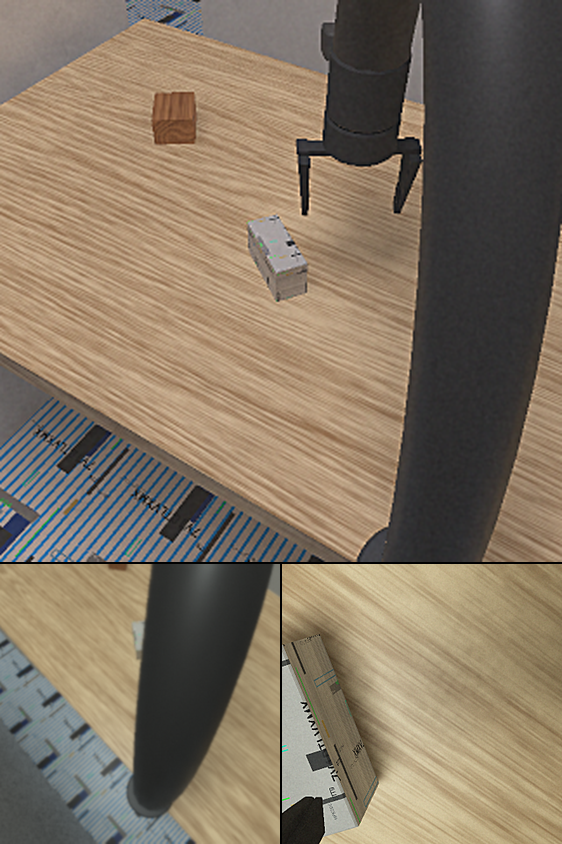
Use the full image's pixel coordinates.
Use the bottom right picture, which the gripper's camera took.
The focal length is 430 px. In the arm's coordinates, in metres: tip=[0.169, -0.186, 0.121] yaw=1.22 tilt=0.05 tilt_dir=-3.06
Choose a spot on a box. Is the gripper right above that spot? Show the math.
Box: at (298, 731)
Spot straight below the gripper: (462, 730)
Gap right in the image ≈ -0.061 m
Gap up in the image ≈ 0.012 m
Image right, in the arm's axes = (cos(yaw), sin(yaw)) = (cos(1.22), sin(1.22)) = (0.344, 0.939)
Image up, in the arm's axes = (-sin(yaw), cos(yaw)) = (-0.939, 0.344)
Move = gap right * image right + gap up * image up = -0.061 * (0.344, 0.939) + 0.012 * (-0.939, 0.344) = (-0.032, -0.053) m
Target = tip + move = (0.169, -0.186) + (-0.032, -0.053) = (0.137, -0.239) m
Length of the move = sqrt((-0.032)^2 + (-0.053)^2) = 0.062 m
Lined up (within 0.02 m)? 0.062 >= 0.02, so no
